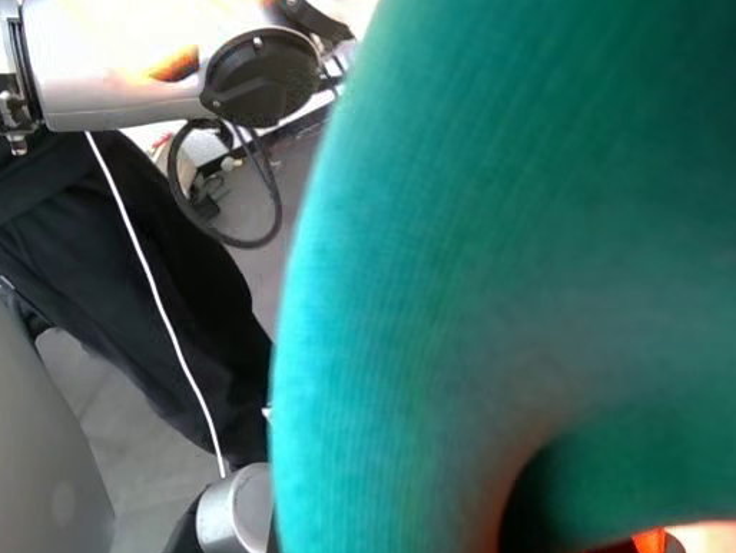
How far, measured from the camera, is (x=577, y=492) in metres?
0.06

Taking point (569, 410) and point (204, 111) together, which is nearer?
point (569, 410)

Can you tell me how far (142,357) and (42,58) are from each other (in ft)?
1.88

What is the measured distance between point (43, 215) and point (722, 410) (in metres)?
0.76

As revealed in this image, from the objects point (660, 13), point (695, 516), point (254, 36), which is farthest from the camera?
point (254, 36)

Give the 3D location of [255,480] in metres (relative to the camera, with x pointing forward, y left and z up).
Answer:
(0.407, 0.081, -0.147)

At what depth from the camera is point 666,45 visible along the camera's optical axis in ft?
0.14

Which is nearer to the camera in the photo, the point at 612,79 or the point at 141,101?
the point at 612,79

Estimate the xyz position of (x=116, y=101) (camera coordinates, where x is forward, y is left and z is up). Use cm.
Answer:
(30.7, 13.7, 9.6)

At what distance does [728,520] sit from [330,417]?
0.05m

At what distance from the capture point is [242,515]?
0.39 m

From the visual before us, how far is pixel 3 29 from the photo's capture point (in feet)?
0.90

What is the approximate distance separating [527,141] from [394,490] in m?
0.04

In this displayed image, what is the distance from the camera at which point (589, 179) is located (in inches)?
1.98

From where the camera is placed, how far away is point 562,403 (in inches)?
2.36

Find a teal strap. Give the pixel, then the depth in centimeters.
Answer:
(564,260), 5.4 centimeters

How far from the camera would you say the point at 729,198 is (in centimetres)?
5.0

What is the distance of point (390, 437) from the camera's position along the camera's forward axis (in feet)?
0.17
